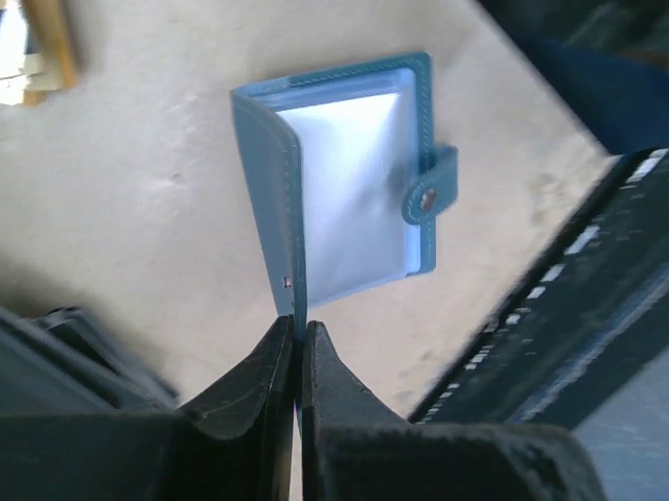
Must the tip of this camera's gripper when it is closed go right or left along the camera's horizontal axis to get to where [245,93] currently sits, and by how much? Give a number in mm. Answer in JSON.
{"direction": "left", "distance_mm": 22}

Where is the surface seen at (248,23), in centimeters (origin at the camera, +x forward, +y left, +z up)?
(16.7, 3.2, 8.5)

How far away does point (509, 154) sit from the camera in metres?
0.210

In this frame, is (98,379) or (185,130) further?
(98,379)

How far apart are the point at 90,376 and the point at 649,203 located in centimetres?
28.8

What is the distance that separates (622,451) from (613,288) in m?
0.167

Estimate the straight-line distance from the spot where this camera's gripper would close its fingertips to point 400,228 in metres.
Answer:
0.074

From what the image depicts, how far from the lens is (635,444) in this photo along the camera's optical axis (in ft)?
1.104

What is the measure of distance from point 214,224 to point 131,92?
65mm

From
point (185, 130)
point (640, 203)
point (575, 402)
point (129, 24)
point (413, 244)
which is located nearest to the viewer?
point (129, 24)

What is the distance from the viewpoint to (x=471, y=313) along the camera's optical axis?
25.8 cm

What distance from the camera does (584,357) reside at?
0.917 feet

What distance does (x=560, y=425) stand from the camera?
1.022 feet

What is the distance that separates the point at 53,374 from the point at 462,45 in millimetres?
230

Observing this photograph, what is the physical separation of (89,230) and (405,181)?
14.2 cm

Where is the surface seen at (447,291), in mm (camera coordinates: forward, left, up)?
(247, -62, -23)

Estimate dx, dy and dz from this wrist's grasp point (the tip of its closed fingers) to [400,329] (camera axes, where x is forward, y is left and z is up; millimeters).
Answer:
(110, -49, -20)

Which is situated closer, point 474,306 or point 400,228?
point 400,228

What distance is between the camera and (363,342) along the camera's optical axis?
0.259 metres

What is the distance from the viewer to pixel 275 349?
110 millimetres

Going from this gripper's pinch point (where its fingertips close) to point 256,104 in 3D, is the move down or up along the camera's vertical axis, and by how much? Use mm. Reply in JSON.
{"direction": "up", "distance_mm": 73}

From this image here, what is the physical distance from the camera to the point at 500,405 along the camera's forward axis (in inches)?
11.73

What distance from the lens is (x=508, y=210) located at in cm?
22.5

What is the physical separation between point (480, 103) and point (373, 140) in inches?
2.21

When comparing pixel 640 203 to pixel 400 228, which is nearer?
pixel 400 228

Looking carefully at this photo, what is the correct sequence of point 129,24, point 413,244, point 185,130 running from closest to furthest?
point 129,24 → point 185,130 → point 413,244

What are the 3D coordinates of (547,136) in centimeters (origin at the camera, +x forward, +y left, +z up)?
(20.7, -9.8, 5.2)
